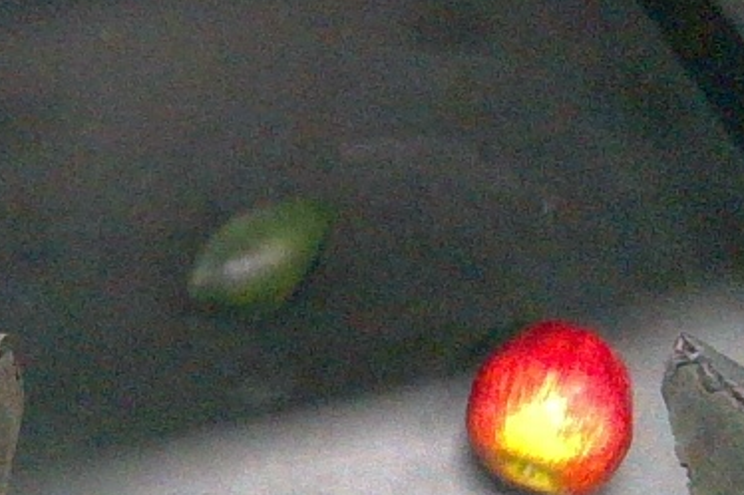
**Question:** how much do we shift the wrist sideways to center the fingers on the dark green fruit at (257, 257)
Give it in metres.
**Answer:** 0.011 metres left

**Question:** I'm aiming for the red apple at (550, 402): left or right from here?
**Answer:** right

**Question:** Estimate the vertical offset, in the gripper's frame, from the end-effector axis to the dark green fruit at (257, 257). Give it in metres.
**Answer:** 0.202 metres down

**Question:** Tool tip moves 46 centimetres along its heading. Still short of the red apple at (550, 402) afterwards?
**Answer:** no

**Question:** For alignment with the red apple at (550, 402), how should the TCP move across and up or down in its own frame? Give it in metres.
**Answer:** 0.127 metres right, then 0.207 metres down

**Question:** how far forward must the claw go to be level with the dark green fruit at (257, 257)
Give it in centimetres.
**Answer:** about 30.2 centimetres

